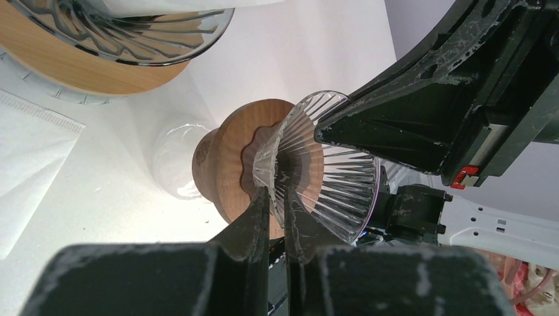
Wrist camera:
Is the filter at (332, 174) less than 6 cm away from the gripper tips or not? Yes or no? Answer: No
